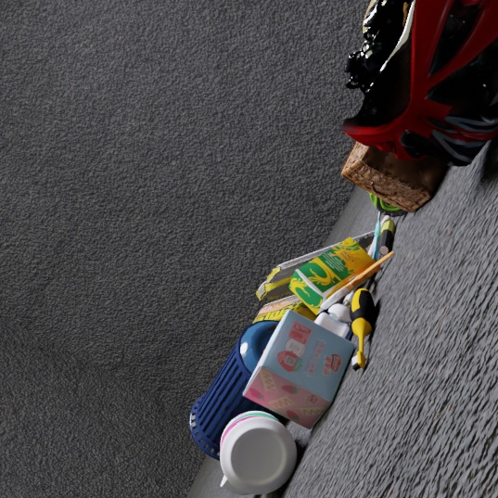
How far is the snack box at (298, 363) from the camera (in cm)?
102.2
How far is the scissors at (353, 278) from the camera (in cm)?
115.5
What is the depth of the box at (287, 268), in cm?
140.0
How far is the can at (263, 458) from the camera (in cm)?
105.1
